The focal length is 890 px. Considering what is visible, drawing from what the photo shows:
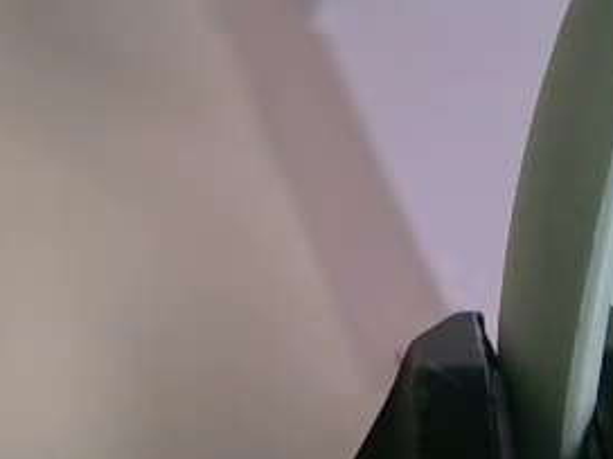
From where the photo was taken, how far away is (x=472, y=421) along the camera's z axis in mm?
68

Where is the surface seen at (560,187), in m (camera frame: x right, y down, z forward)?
(0.022, -0.004, 0.074)

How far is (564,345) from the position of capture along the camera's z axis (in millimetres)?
70

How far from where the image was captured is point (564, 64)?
0.08 m

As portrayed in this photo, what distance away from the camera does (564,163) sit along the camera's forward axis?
0.07 m

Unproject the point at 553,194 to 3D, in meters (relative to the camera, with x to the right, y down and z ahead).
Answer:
(0.021, -0.003, 0.075)

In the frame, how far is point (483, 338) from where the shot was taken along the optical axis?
3.20 inches

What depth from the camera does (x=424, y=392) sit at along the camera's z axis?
7.2 centimetres

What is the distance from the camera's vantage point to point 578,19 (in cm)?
8.4

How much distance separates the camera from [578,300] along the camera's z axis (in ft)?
0.23

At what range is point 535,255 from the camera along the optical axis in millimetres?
75
